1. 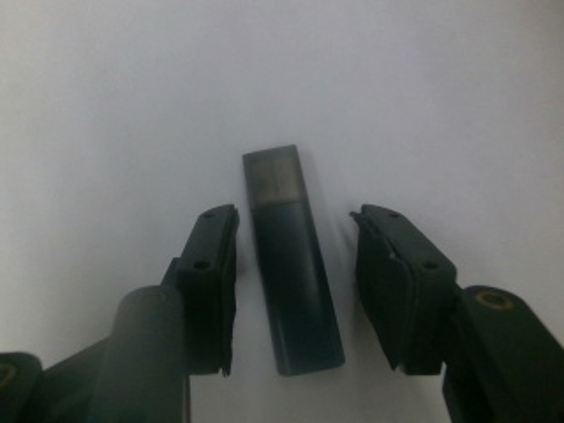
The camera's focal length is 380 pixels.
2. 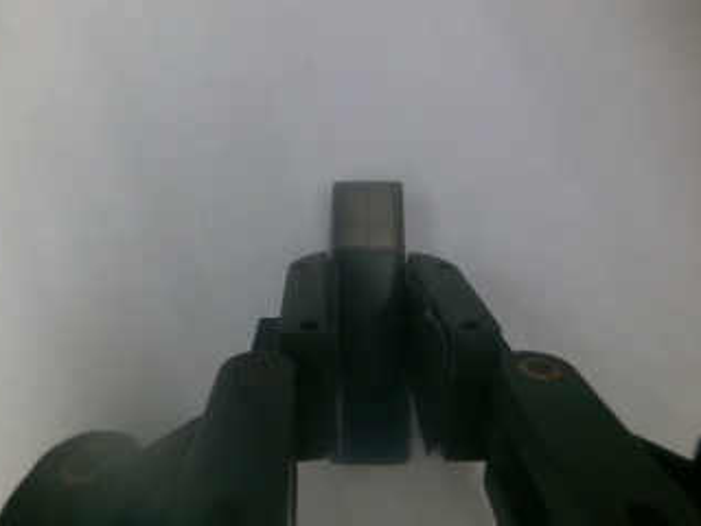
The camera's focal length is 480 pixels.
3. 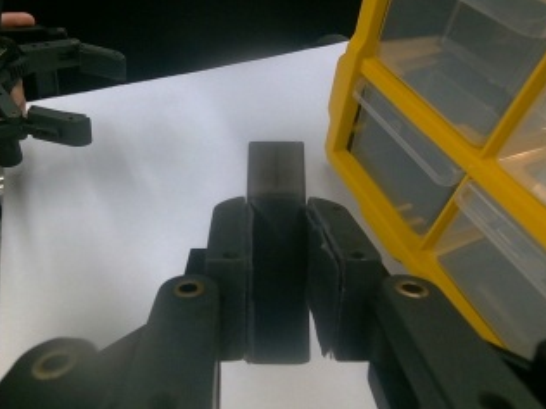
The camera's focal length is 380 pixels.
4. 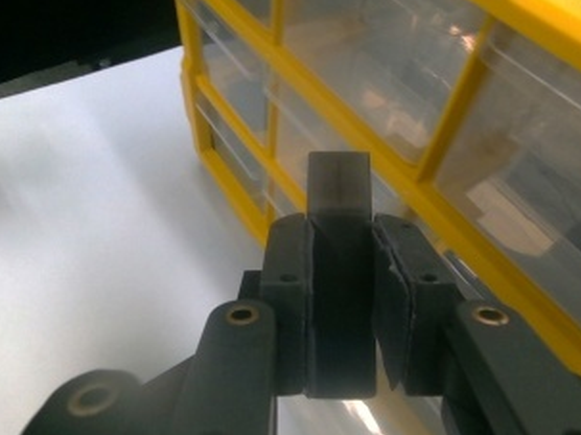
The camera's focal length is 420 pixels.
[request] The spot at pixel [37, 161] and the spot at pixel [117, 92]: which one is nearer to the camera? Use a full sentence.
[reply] Depth-wise, of the spot at pixel [37, 161] and the spot at pixel [117, 92], the nearer is the spot at pixel [37, 161].
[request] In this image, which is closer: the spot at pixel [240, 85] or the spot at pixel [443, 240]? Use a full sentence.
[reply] Out of the spot at pixel [240, 85] and the spot at pixel [443, 240], closest to the camera is the spot at pixel [443, 240].
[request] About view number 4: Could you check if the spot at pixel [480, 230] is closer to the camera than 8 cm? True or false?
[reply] false
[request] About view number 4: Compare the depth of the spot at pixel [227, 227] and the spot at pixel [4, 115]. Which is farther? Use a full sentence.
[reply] Given the spot at pixel [227, 227] and the spot at pixel [4, 115], the farther one from the lens is the spot at pixel [4, 115].
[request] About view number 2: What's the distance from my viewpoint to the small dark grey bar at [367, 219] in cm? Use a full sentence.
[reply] The small dark grey bar at [367, 219] sits 9.0 cm from the camera.
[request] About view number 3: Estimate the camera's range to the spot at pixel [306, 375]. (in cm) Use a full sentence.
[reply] From where the picture was taken, the spot at pixel [306, 375] is about 25.5 cm away.
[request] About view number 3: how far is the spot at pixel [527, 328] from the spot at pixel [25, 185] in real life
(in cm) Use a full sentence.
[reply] Taking depth into account, the spot at pixel [25, 185] and the spot at pixel [527, 328] are 41.5 cm apart.
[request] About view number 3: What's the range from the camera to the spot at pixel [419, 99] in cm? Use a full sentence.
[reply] In camera coordinates, the spot at pixel [419, 99] has a depth of 26.1 cm.
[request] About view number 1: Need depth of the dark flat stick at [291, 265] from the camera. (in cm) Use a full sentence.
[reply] The depth of the dark flat stick at [291, 265] is 10.4 cm.
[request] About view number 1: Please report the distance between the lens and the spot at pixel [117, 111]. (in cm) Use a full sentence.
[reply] The range from the camera to the spot at pixel [117, 111] is 11.7 cm.
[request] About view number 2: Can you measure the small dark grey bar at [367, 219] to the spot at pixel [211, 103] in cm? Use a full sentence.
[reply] Measured in 3D, the distance from the small dark grey bar at [367, 219] to the spot at pixel [211, 103] is 6.0 cm.
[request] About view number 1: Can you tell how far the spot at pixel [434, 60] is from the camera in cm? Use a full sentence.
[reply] The photo places the spot at pixel [434, 60] at a depth of 11.6 cm.
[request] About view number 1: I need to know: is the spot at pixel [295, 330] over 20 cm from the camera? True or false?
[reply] false
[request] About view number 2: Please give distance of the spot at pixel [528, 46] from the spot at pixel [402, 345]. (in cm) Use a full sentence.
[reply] Measured point to point, the spot at pixel [528, 46] and the spot at pixel [402, 345] are 8.4 cm apart.
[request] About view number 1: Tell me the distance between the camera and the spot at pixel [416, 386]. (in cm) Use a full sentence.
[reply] The range from the camera to the spot at pixel [416, 386] is 10.9 cm.
